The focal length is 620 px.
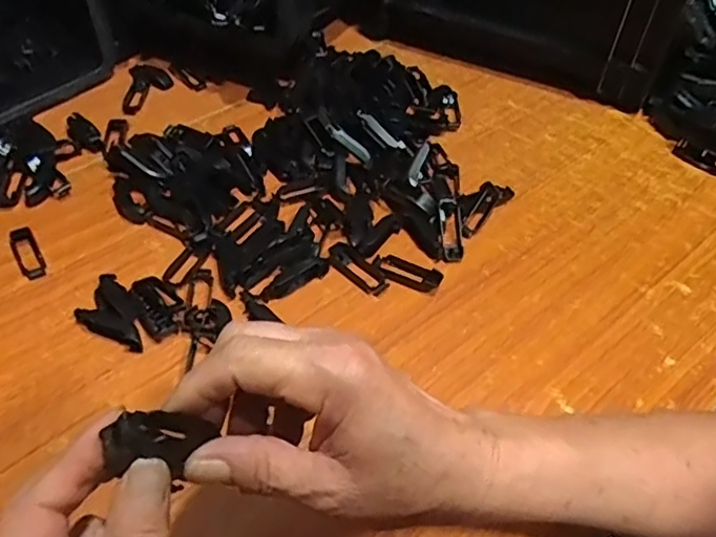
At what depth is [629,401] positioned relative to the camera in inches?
16.49

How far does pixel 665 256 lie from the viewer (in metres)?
0.508

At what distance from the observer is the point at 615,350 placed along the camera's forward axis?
1.457 feet

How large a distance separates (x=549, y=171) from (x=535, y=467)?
370mm

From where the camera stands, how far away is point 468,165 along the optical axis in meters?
0.578

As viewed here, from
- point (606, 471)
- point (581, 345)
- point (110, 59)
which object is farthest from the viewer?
point (110, 59)

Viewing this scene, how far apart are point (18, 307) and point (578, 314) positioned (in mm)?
415

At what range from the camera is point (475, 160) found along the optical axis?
0.583m

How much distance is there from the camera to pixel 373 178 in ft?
1.772

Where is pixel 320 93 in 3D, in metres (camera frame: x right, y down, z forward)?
(-0.036, -0.170, 0.602)

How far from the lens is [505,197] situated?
549mm

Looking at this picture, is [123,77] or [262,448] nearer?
[262,448]

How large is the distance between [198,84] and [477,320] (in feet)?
1.289

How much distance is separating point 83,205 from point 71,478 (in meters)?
0.351

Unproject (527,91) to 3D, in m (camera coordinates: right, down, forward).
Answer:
(0.182, -0.190, 0.664)

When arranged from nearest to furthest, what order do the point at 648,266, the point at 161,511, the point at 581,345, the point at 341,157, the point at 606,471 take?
the point at 161,511, the point at 606,471, the point at 581,345, the point at 648,266, the point at 341,157

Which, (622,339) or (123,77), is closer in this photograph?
(622,339)

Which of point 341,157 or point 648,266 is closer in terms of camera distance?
point 648,266

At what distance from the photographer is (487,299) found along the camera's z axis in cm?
47.3

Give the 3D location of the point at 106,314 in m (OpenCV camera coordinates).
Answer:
(-0.176, 0.032, 0.433)

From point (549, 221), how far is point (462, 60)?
0.262 m

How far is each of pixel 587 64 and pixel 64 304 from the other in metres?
0.547

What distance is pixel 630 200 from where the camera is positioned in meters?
0.551
